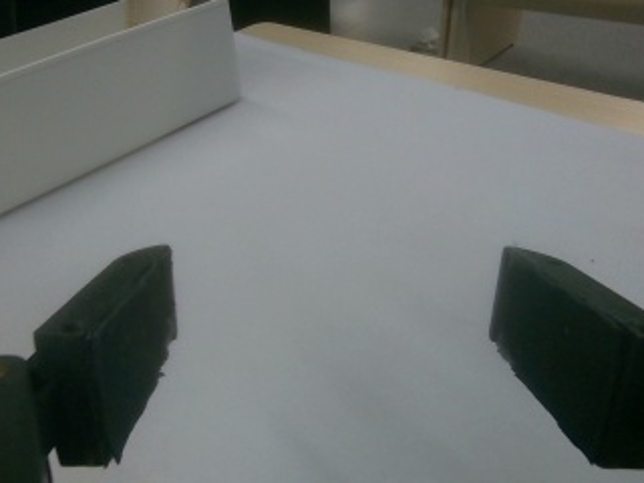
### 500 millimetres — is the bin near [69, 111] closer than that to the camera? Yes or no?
Yes

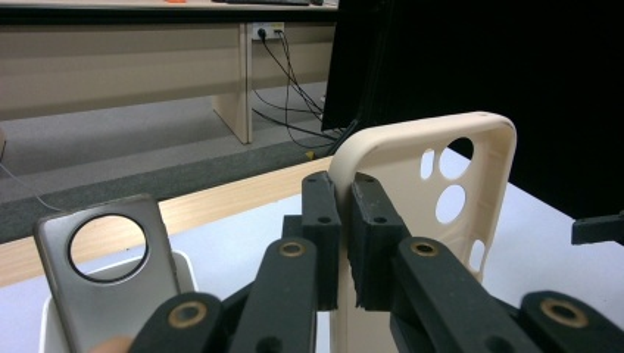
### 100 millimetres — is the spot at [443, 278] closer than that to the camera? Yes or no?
Yes

